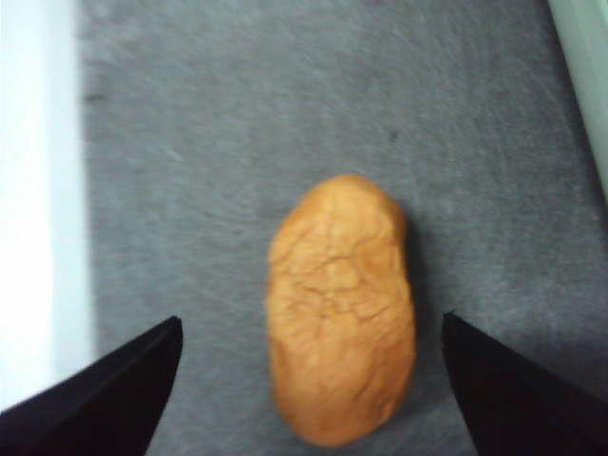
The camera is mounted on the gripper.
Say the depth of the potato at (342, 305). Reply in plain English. Roughly 13.9 centimeters from the viewpoint.
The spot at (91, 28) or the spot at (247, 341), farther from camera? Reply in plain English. Farther: the spot at (91, 28)
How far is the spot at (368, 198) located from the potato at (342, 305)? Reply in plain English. Close to 3.9 centimeters.
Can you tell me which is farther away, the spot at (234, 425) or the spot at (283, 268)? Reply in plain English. I think the spot at (234, 425).
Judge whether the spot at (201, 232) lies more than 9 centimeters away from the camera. yes
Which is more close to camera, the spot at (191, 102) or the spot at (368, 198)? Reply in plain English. The spot at (368, 198) is closer.
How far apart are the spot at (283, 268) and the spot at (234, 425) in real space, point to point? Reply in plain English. Somewhere around 7.5 centimeters.
